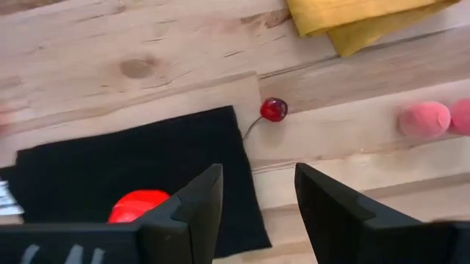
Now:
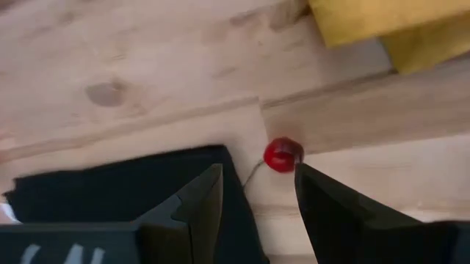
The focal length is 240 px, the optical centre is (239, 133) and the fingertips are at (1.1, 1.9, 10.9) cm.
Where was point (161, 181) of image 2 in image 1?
[175, 140]
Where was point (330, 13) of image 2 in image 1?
[303, 14]
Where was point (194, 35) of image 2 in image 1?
[215, 27]
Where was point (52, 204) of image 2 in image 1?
[58, 174]
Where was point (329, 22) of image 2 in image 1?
[302, 19]
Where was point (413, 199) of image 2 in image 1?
[357, 145]
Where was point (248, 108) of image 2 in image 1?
[249, 80]
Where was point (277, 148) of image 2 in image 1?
[270, 102]
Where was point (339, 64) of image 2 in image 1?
[307, 49]
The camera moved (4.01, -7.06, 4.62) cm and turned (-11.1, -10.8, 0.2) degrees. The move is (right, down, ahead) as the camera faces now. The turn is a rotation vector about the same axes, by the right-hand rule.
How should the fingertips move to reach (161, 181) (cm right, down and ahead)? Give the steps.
Match in image 1: (175, 140)
Lens distortion: small
Without the rotation = (175, 140) rotated by (11.1, 10.8, -0.2) degrees = (221, 94)
Parallax in y = 94 - 181 = -87 px
Pixels from centre = 94 - 133 = -39 px
Depth = (focal length × move down - pixels from centre × move ahead) / parallax = (240 × (-7.06) - (-39) × 4.62) / (-87) = (-1694.4 - (-180.18)) / (-87) = -1514.22 / (-87) = 17.4 cm
Right of the camera = (x - centre x) × depth / focal length = (161 - 239) × 17.4 / 240 = -5.7 cm
Down from the camera = (y - centre y) × depth / focal length = (181 - 133) × 17.4 / 240 = 3.5 cm
Offset = (right, down, depth) - fingertips = (-5.7, 3.5, 17.4) - (1.1, 1.9, 10.9) = (-6.8, 1.6, 6.5) cm
Is that point where the fingertips would close? no
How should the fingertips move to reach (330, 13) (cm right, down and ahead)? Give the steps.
Match in image 1: (303, 14)
Lens distortion: small
Without the rotation = (303, 14) rotated by (11.1, 10.8, -0.2) degrees = (367, -65)
Parallax in y = -65 - 13 = -78 px
Pixels from centre = -65 - 133 = -198 px
Depth = (focal length × move down - pixels from centre × move ahead) / parallax = (240 × (-7.06) - (-198) × 4.62) / (-78) = (-1694.4 - (-914.76)) / (-78) = -779.64 / (-78) = 10.0 cm
Right of the camera = (x - centre x) × depth / focal length = (330 - 239) × 10.0 / 240 = 3.8 cm
Down from the camera = (y - centre y) × depth / focal length = (13 - 133) × 10.0 / 240 = -5.0 cm
Offset = (right, down, depth) - fingertips = (3.8, -5.0, 10.0) - (1.1, 1.9, 10.9) = (2.7, -6.9, -0.9) cm
Is that point where the fingertips would close? no
